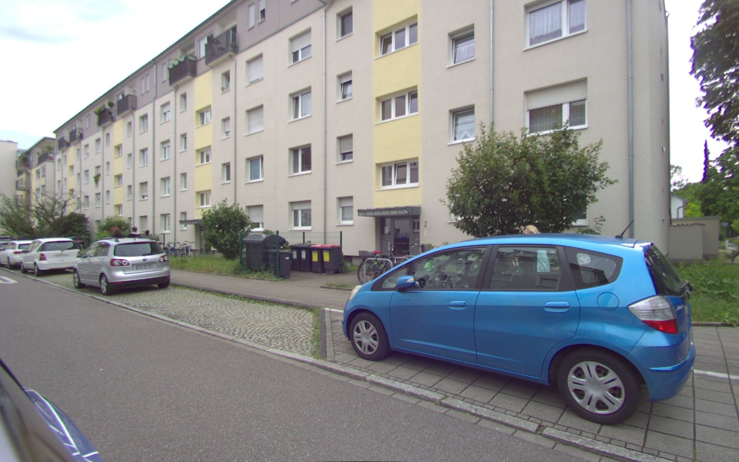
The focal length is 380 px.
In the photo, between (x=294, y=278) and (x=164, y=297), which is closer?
(x=164, y=297)

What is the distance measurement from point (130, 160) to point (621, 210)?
37349mm

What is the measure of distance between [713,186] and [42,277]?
83.3m

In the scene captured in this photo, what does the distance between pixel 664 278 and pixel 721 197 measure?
7841cm

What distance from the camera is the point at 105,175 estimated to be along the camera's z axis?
125ft

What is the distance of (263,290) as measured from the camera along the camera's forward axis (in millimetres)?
10546

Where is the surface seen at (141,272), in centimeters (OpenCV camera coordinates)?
(-636, 118, 1097)

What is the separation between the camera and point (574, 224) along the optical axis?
972 centimetres

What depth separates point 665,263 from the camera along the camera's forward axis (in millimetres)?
3047

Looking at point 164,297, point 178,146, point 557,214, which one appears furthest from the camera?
point 178,146

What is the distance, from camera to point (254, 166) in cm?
2210

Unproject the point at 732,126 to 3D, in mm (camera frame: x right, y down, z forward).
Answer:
(18500, -5056, 19285)

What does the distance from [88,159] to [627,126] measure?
4874 cm

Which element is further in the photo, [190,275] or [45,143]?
[45,143]

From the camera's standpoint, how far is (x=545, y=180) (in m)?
8.08

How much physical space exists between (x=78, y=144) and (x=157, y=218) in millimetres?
23763

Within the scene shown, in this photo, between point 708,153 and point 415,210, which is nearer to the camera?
point 415,210

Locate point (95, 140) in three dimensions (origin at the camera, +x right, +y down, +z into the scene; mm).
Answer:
(-28147, -9077, 40241)

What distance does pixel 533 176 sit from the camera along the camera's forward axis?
29.7 ft

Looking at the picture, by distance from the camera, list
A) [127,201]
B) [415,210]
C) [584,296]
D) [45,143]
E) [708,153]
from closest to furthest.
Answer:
[584,296] < [415,210] < [127,201] < [45,143] < [708,153]

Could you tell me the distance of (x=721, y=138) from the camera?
18885 mm

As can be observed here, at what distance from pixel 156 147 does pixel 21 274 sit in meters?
14.7

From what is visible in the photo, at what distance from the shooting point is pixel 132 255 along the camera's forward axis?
433 inches
